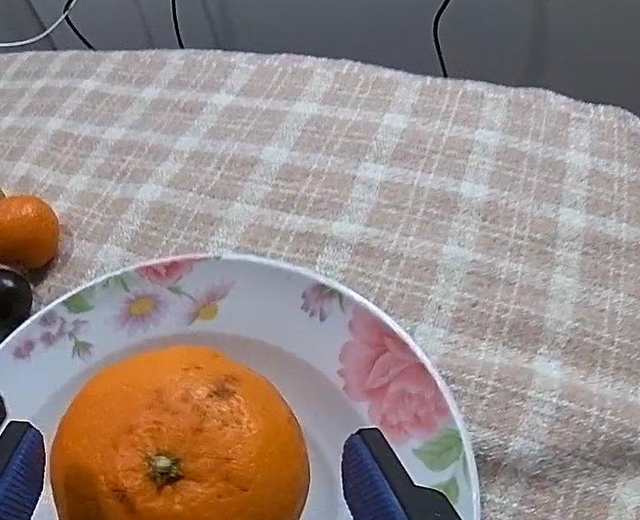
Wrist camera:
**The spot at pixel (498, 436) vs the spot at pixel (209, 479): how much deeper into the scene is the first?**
The spot at pixel (498, 436) sits deeper in the scene than the spot at pixel (209, 479), by 57mm.

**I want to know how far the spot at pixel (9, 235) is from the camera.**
The distance from the camera to the spot at pixel (9, 235) is 215mm.

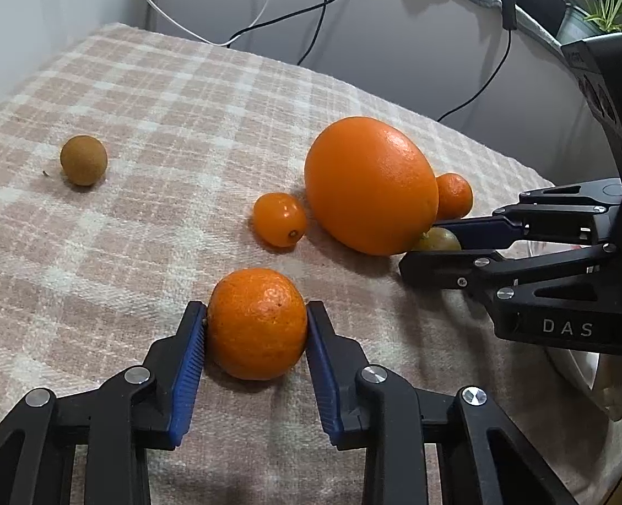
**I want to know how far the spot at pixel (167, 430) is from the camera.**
The distance from the camera to the spot at pixel (167, 430) is 62mm.

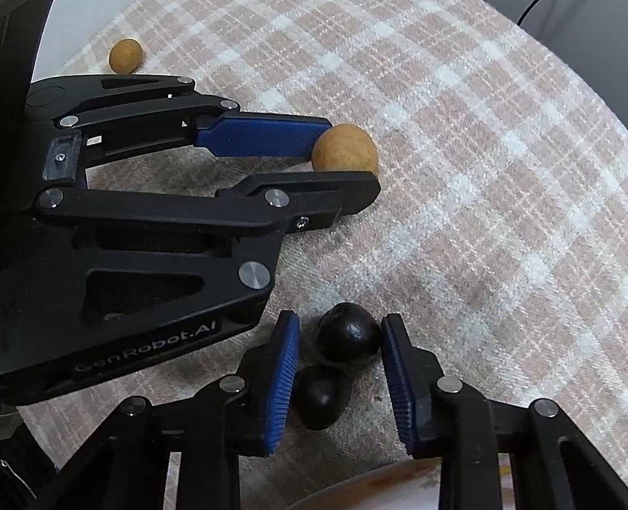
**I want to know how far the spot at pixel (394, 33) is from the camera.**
The distance from the camera to the spot at pixel (394, 33) is 150mm.

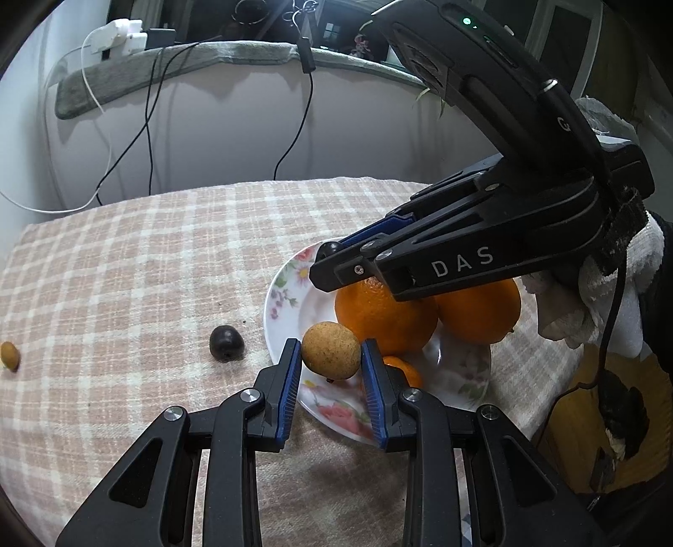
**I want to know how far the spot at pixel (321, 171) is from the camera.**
The distance from the camera to the spot at pixel (321, 171) is 524mm.

